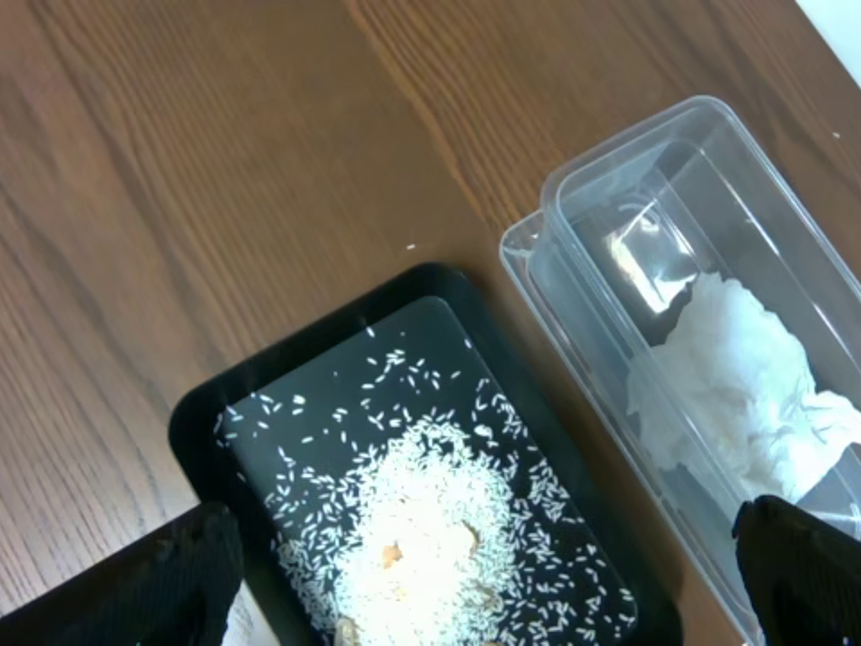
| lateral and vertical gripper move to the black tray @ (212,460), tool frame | Left 0.161 m; down 0.151 m. |
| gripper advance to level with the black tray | 0.202 m. |
